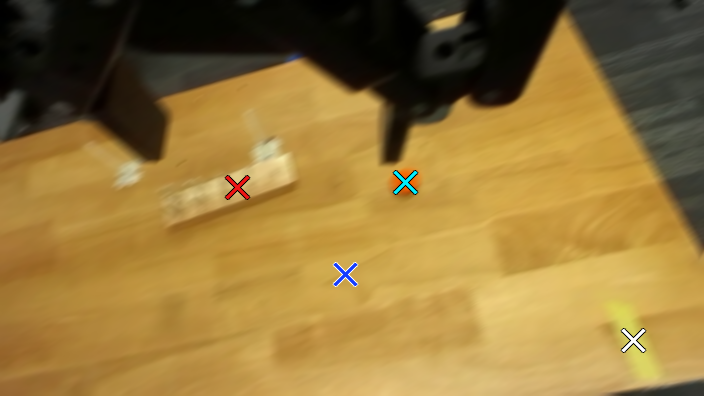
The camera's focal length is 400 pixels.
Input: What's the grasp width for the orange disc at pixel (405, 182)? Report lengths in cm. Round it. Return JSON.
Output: {"result_cm": 4}
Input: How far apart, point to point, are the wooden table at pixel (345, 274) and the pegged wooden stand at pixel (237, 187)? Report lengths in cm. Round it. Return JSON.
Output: {"result_cm": 22}
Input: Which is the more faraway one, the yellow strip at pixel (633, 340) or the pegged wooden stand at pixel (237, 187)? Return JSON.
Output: {"result": "pegged wooden stand"}
